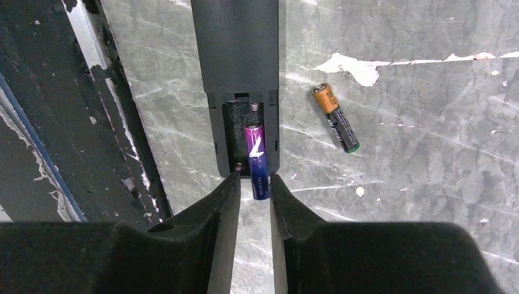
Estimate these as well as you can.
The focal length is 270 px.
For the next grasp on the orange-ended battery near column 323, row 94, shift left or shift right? right
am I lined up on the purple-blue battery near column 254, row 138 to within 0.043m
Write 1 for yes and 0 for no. 1
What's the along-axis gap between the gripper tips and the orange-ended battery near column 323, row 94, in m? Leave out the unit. 0.025
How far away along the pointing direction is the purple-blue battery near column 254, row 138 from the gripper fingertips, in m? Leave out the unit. 0.013
